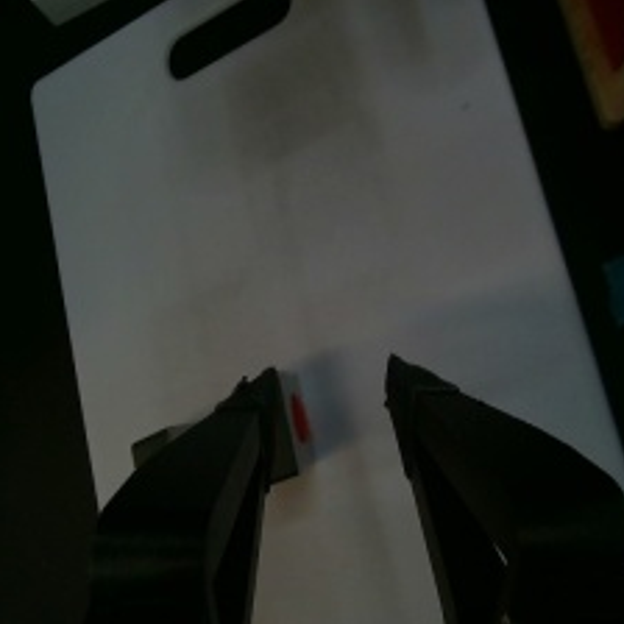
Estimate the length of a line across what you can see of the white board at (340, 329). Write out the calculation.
Actual size: about 26.3 cm
Edges: (84, 409), (560, 262)
Apparent size = sqrt((560 - 84)^2 + (409 - 262)^2) = 498 px
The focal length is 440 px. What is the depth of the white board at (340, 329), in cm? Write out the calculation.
Distance = focal length * actual size / apparent size = 440 * 26.3 / 498 = 23.2 cm
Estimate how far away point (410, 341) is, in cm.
21.7
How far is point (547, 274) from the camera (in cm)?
20.3
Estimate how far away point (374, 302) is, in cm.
22.2
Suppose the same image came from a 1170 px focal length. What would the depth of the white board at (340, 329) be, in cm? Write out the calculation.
Distance = focal length * actual size / apparent size = 1170 * 26.3 / 498 = 61.8 cm
